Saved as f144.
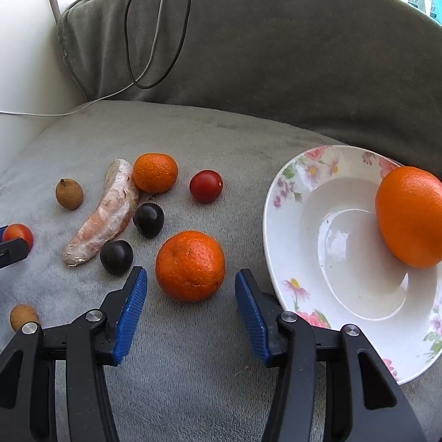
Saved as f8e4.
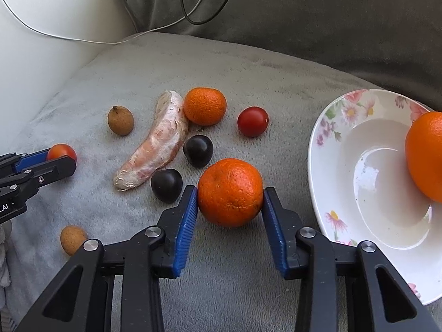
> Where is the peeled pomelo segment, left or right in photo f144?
left
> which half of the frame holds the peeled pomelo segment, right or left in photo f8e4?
left
